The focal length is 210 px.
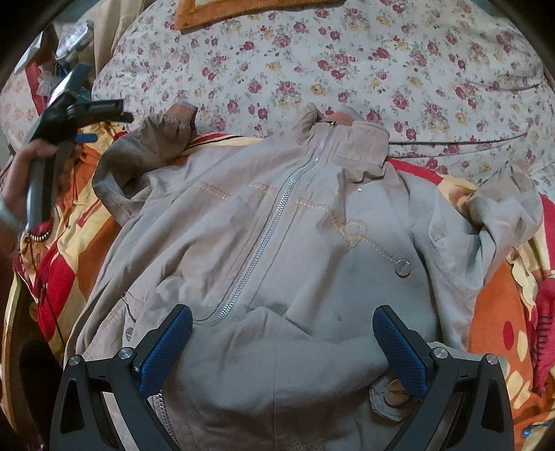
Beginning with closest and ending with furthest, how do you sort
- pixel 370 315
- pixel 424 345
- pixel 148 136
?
pixel 424 345
pixel 370 315
pixel 148 136

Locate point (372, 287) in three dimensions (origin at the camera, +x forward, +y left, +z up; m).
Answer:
(0.162, -0.076, -0.035)

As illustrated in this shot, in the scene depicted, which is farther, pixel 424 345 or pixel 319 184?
pixel 319 184

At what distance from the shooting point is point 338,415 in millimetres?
81

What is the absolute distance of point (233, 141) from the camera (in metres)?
0.373

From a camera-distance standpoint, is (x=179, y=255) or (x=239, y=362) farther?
(x=179, y=255)

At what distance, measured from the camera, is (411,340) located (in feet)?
0.234

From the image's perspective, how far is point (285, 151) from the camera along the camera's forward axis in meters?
0.258

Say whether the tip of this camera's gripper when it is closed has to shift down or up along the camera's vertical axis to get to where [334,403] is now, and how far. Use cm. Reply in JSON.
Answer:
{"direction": "down", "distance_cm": 4.1}

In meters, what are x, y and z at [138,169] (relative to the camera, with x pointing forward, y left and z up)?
(0.304, 0.251, 0.134)

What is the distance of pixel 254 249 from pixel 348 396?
142 mm

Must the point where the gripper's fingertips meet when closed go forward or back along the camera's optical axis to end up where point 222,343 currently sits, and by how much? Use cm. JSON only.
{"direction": "back", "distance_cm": 2.5}

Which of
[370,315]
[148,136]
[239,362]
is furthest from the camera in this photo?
[148,136]

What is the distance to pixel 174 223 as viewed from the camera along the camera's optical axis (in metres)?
0.207

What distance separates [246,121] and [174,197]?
218 mm

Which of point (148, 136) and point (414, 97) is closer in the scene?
point (414, 97)

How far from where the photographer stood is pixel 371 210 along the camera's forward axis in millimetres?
211

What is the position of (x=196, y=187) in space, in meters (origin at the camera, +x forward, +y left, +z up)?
(0.227, 0.095, 0.067)

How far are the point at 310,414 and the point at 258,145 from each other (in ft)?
0.964

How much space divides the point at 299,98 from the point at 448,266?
0.337m

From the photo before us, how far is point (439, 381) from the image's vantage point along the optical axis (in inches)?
1.79

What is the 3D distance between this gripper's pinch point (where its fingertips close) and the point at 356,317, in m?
0.063

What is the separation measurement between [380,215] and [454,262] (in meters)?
0.093

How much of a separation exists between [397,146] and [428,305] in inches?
10.77

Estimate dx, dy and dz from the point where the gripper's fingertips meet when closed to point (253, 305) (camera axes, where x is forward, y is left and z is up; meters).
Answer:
(0.034, 0.022, -0.011)

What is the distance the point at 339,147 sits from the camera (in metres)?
0.257

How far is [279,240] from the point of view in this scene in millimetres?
194
